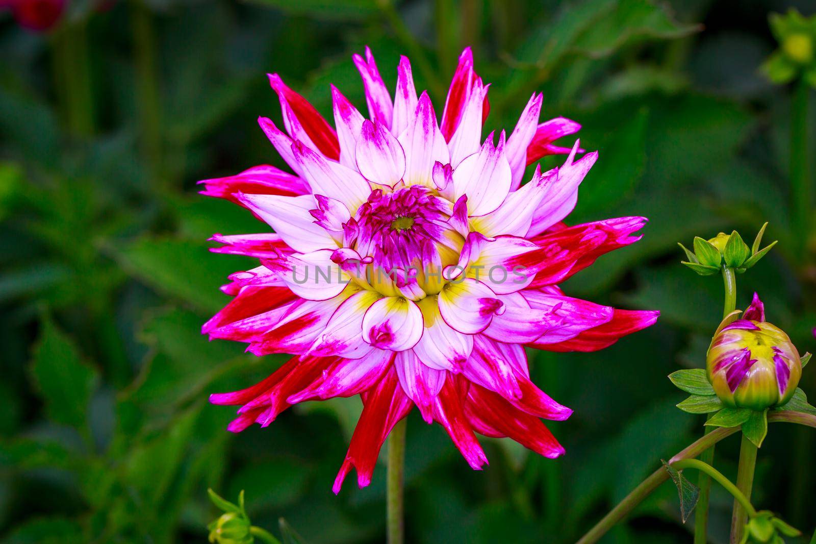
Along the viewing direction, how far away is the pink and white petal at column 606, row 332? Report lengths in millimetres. About 332 millimetres
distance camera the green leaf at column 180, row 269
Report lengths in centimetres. About 50.6 centimetres
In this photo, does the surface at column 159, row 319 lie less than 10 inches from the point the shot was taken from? No
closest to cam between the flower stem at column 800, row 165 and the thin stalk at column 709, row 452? The thin stalk
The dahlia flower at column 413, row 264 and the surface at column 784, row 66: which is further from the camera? The surface at column 784, row 66
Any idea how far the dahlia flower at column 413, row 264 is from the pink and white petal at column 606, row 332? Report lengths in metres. About 0.058 metres
